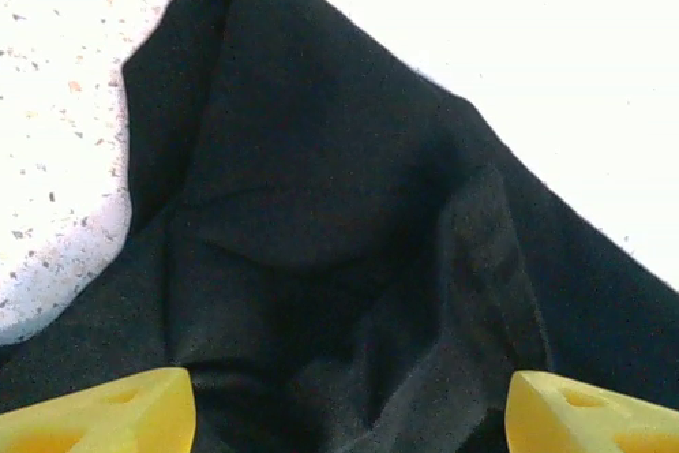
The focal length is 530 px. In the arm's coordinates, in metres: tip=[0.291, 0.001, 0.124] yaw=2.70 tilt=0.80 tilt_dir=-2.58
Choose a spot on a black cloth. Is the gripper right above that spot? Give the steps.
Black cloth: pixel (349, 261)
Going straight down, the gripper lands at: (213, 351)
Error right in the picture ≈ 0.052 m
Error up in the picture ≈ 0.031 m
Picture right, in the arm's axes = (cos(yaw), sin(yaw)) = (cos(2.70), sin(2.70)) = (-0.904, 0.427)
Picture up, in the arm's axes = (-sin(yaw), cos(yaw)) = (-0.427, -0.904)
Move = error right × picture right + error up × picture up = 0.052 × (-0.904, 0.427) + 0.031 × (-0.427, -0.904) = (-0.060, -0.006) m
New position = tip + move = (0.291, 0.001) + (-0.060, -0.006) = (0.231, -0.005) m
Length of the move = √((-0.060)² + (-0.006)²) = 0.060 m
Lined up (within 0.02 m)? 0.060 ≥ 0.02, so no
